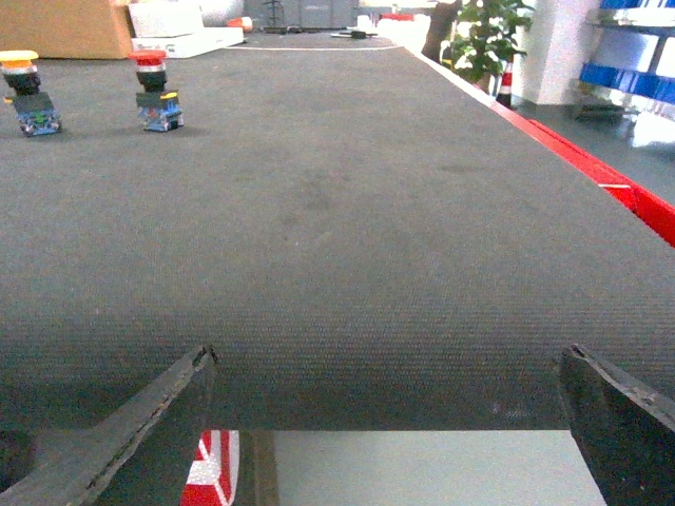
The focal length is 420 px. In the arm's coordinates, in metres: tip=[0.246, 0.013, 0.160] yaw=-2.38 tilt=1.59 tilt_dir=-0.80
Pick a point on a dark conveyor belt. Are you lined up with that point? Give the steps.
Dark conveyor belt: pixel (385, 260)
Going straight down, the gripper lands at: (372, 492)
Gap right in the picture: about 0.012 m
Gap up in the picture: about 0.135 m
Picture right, in the arm's axes = (cos(yaw), sin(yaw)) = (cos(-2.38), sin(-2.38)) = (-0.724, -0.690)
Picture up, in the arm's axes = (-sin(yaw), cos(yaw)) = (0.690, -0.724)
Move = gap right * picture right + gap up * picture up = 0.012 * (-0.724, -0.690) + 0.135 * (0.690, -0.724) = (0.084, -0.106) m
New position = tip + move = (0.246, 0.013) + (0.084, -0.106) = (0.330, -0.093) m
Length of the move = sqrt(0.084^2 + (-0.106)^2) = 0.135 m
Lined up (within 0.02 m)? 0.135 >= 0.02, so no
